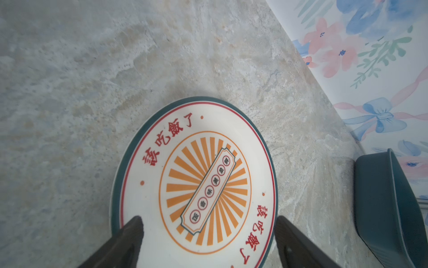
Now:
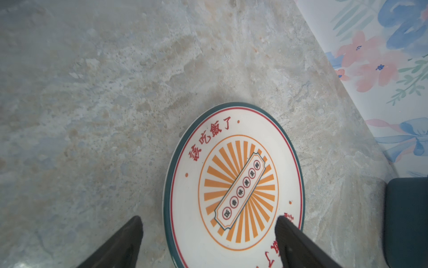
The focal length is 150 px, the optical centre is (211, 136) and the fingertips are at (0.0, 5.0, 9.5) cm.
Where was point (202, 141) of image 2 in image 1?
[160, 143]
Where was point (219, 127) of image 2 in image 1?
[179, 125]
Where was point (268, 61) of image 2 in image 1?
[233, 51]
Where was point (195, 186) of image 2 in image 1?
[155, 193]
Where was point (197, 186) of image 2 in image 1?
[158, 193]
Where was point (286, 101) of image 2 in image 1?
[255, 91]
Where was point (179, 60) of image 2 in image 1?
[127, 53]
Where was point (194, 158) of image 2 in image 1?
[150, 163]
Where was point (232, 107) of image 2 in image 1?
[193, 103]
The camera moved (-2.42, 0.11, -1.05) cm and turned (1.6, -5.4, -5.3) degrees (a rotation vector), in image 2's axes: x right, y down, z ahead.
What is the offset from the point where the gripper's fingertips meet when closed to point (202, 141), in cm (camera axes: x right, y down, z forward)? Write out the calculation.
Same point in image 1: (160, 143)
Lens distortion: small
Without the rotation = (160, 143) rotated by (-1.6, 5.4, 5.3) degrees = (175, 143)
Shift in x = 175 - 202 = -27 px
Pixels from centre = 175 - 211 = -36 px
Depth = (focal length * move right - pixels from centre * move ahead) / shift = (150 * (-2.42) - (-36) * (-1.05)) / (-27) = (-363 - 37.8) / (-27) = -400.8 / (-27) = 14.8 cm
Right of the camera = (x - centre x) * depth / focal length = (202 - 211) * 14.8 / 150 = -0.9 cm
Down from the camera = (y - centre y) * depth / focal length = (141 - 136) * 14.8 / 150 = 0.5 cm
Offset = (right, down, depth) - fingertips = (-0.9, 0.5, 14.8) - (0.0, 5.0, 9.5) = (-0.9, -4.5, 5.3) cm
Between the fingers? no
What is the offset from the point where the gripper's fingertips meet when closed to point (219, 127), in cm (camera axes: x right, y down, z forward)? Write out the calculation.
Same point in image 1: (179, 125)
Lens distortion: small
Without the rotation = (179, 125) rotated by (-1.6, 5.4, 5.3) degrees = (194, 127)
Shift in x = 194 - 219 = -25 px
Pixels from centre = 194 - 211 = -17 px
Depth = (focal length * move right - pixels from centre * move ahead) / shift = (150 * (-2.42) - (-17) * (-1.05)) / (-25) = (-363 - 17.85) / (-25) = -380.85 / (-25) = 15.2 cm
Right of the camera = (x - centre x) * depth / focal length = (219 - 211) * 15.2 / 150 = 0.8 cm
Down from the camera = (y - centre y) * depth / focal length = (127 - 136) * 15.2 / 150 = -0.9 cm
Offset = (right, down, depth) - fingertips = (0.8, -0.9, 15.2) - (0.0, 5.0, 9.5) = (0.8, -5.9, 5.7) cm
Between the fingers? no
